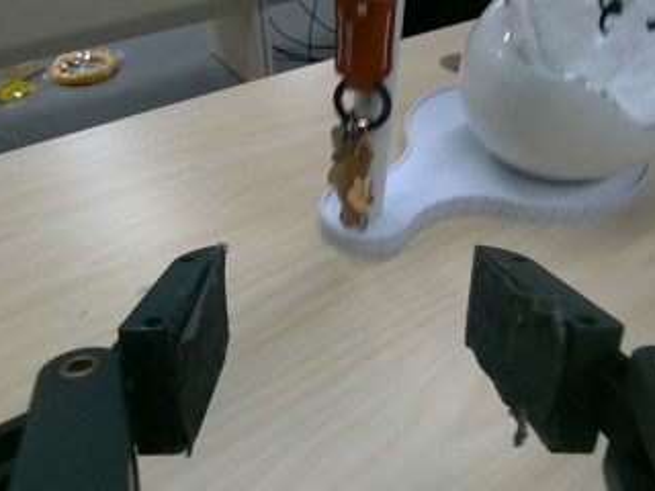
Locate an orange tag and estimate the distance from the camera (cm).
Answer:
<367, 35>, 19 cm
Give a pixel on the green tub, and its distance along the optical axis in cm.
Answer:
This photo doesn't show any green tub.
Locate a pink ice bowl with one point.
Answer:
I can't answer that: there isn't a pink ice bowl in the photo.
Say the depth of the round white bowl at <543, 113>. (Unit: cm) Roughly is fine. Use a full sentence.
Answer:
The round white bowl at <543, 113> sits 24 cm from the camera.
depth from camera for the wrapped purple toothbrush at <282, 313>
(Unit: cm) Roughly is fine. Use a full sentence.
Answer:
This image doesn't seem to have a wrapped purple toothbrush in it.
